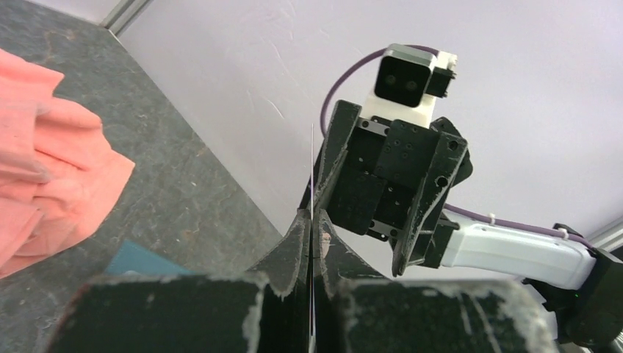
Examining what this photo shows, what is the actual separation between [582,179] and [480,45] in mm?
353

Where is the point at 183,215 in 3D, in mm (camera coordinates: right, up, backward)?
(-198, -57, -471)

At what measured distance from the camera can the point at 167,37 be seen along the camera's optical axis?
68.1 cm

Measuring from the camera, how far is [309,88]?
0.674 metres

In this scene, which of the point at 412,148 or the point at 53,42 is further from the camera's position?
the point at 53,42

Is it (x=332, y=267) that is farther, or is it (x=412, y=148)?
(x=412, y=148)

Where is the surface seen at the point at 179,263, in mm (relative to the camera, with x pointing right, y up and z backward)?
(-175, -110, -404)

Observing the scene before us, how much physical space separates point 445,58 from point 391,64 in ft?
0.157

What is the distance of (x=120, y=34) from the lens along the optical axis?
0.686m

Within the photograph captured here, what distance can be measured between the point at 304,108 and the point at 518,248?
47.0cm

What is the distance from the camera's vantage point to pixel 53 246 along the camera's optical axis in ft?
0.910

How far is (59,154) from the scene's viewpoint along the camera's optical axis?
339 mm

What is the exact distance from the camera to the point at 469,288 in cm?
3.2

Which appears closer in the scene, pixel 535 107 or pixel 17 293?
pixel 17 293

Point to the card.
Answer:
(311, 168)

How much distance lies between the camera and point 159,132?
1.855 ft

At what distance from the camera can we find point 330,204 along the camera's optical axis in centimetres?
27.0

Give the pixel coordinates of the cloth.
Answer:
(43, 161)

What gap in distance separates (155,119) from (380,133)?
0.472m
